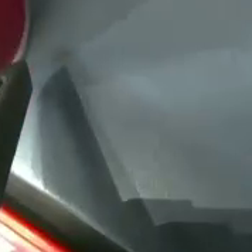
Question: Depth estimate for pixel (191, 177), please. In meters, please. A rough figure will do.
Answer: Around 0.13 m

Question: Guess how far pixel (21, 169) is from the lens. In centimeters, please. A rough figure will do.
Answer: Around 14 cm

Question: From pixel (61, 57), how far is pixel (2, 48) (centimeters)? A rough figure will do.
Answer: Around 2 cm

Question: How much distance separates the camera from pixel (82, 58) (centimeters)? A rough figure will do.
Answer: Around 14 cm

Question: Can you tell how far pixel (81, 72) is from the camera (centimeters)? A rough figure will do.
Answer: Around 14 cm

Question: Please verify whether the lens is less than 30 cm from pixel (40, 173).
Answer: Yes

